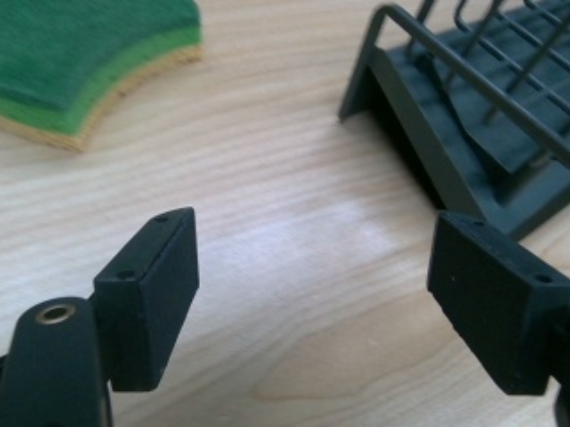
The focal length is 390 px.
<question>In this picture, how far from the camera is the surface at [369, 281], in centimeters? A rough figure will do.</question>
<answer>~15 cm.</answer>
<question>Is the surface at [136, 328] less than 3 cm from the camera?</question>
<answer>No.</answer>
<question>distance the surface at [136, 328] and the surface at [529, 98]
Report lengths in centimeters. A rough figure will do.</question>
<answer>~16 cm.</answer>
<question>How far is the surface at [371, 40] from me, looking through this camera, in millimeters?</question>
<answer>~151 mm.</answer>
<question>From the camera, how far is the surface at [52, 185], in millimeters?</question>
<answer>~144 mm.</answer>
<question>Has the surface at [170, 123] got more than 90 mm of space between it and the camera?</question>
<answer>Yes.</answer>
